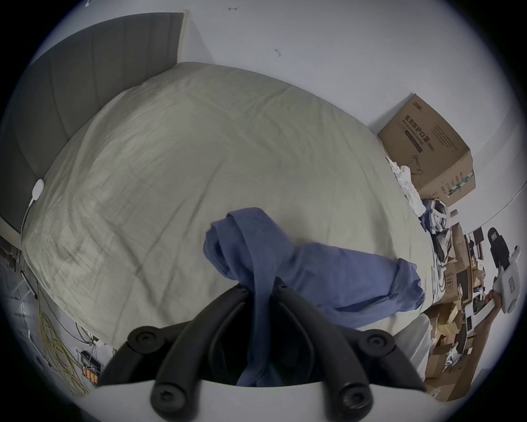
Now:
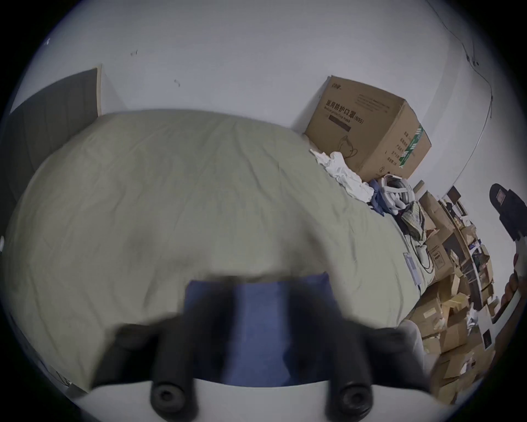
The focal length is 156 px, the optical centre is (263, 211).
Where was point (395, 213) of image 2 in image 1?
[433, 232]
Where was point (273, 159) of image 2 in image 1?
[369, 161]
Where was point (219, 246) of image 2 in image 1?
[358, 226]
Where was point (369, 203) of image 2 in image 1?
[419, 218]
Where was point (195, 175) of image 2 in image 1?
[330, 161]
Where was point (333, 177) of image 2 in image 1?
[401, 188]
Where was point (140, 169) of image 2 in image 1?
[282, 138]
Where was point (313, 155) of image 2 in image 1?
[388, 162]
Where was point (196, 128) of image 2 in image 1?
[305, 107]
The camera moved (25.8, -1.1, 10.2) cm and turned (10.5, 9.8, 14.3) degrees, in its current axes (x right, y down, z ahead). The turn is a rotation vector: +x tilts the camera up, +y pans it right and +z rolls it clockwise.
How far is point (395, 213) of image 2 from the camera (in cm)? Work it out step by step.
Match in image 1: (433, 232)
Lens distortion: too large to triangulate
Estimated depth ≈ 61.0 cm
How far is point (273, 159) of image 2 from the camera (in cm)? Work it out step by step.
Match in image 1: (369, 161)
Lens distortion: too large to triangulate
Estimated depth ≈ 54.2 cm
